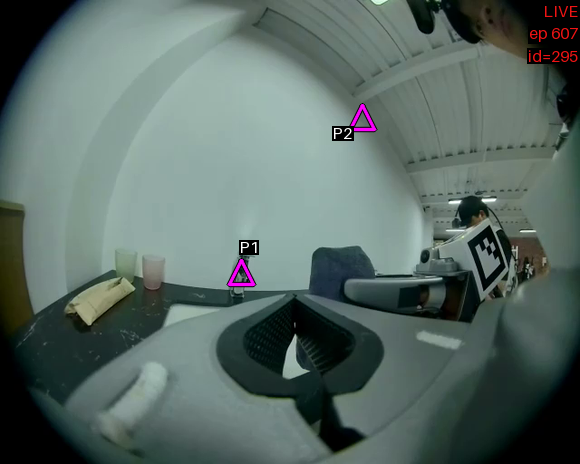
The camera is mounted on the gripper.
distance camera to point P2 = 114.3 cm
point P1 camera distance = 46.4 cm
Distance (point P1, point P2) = 181.0 cm
